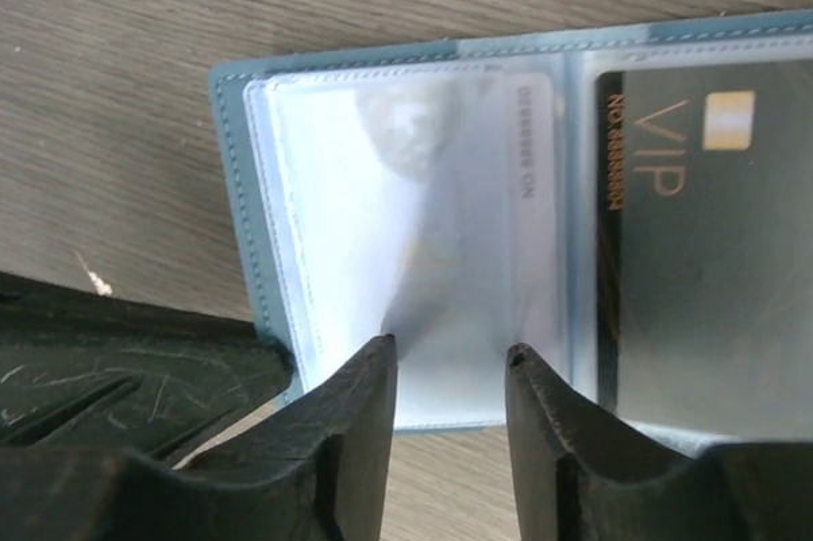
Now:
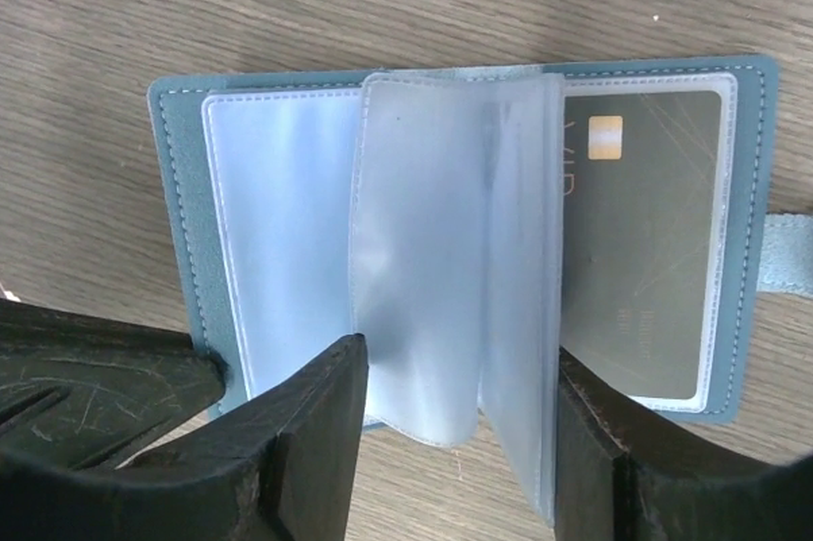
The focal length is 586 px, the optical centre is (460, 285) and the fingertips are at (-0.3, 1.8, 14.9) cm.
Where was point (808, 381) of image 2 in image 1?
out of view
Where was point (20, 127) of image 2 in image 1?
[88, 105]
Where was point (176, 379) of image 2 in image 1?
[242, 369]
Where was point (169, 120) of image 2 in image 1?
[228, 107]
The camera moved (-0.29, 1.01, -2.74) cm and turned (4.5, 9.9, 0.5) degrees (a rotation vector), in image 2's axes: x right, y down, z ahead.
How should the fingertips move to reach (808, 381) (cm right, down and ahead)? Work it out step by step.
Match in image 1: out of view, so can't triangulate
Estimated depth ~ 16.9 cm
Right of the camera = (x - centre x) * depth / focal length = (808 - 460) * 16.9 / 586 = 10.0 cm
Down from the camera = (y - centre y) * depth / focal length = (381 - 285) * 16.9 / 586 = 2.8 cm
From the fingertips = (right, down, depth) - fingertips = (10.0, 2.8, 16.9) - (-0.3, 1.8, 14.9) = (10.3, 1.0, 2.0) cm
Between the fingers? no
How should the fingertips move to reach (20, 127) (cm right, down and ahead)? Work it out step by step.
Match in image 1: (88, 105)
Lens distortion: small
With the camera's turn undone = (88, 105) rotated by (-4.5, -9.9, -0.5) degrees = (-64, 137)
Disparity in x = -64 - 20 = -84 px
Pixels from centre = -64 - 460 = -524 px
Depth = (focal length * move right - pixels from centre * move ahead) / disparity = (586 * (-0.29) - (-524) * (-2.74)) / (-84) = (-169.94 - 1435.76) / (-84) = -1605.7 / (-84) = 19.1 cm
Right of the camera ~ -14.5 cm
Down from the camera ~ -5.3 cm
From the fingertips = (right, down, depth) - fingertips = (-14.5, -5.3, 19.1) - (-0.3, 1.8, 14.9) = (-14.2, -7.1, 4.2) cm
Between the fingers? no
